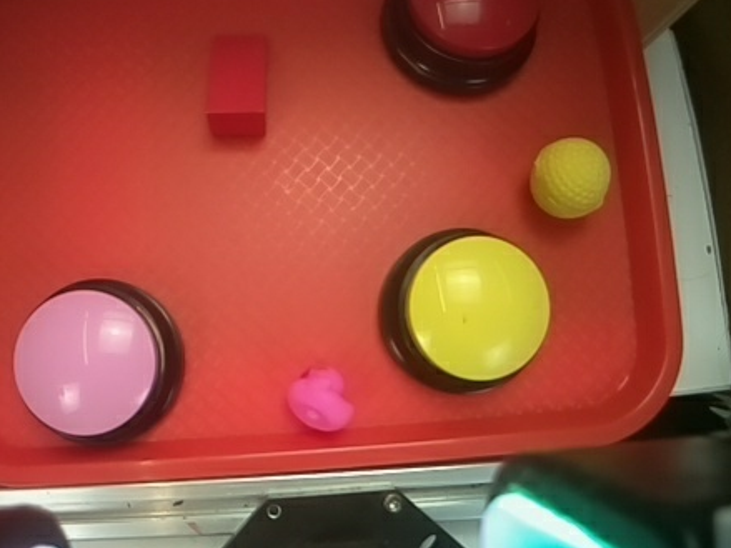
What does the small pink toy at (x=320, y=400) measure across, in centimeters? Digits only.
2.8

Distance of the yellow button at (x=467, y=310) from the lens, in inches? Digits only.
10.2

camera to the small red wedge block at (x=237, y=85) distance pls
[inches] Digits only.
10.9

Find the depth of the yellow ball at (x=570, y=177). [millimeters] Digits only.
264

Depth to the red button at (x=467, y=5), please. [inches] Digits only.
10.4

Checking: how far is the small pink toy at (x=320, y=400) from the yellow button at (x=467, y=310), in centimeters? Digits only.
8.3

